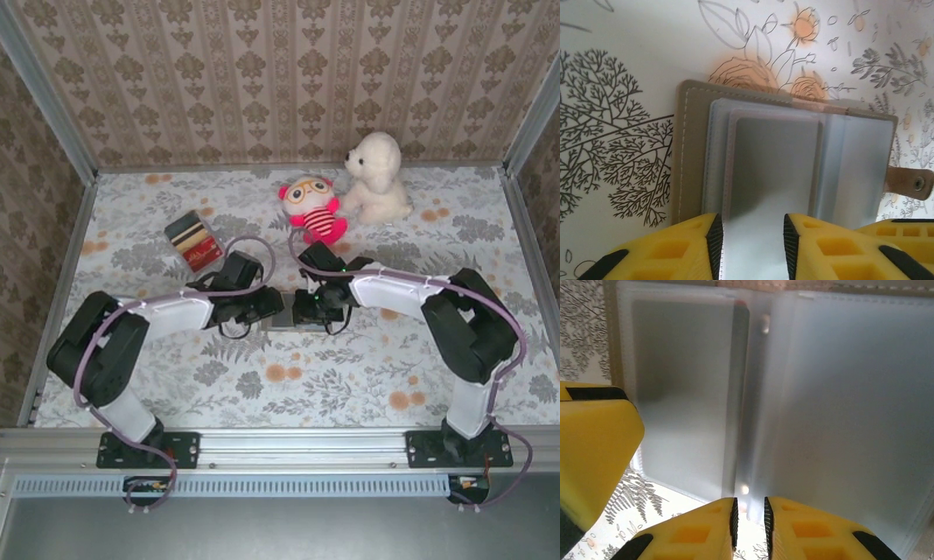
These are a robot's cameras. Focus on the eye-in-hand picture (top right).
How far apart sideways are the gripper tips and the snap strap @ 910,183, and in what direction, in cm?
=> Should be 11.7 cm right.
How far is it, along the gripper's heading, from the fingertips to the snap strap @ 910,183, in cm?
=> Estimated 6.7 cm.
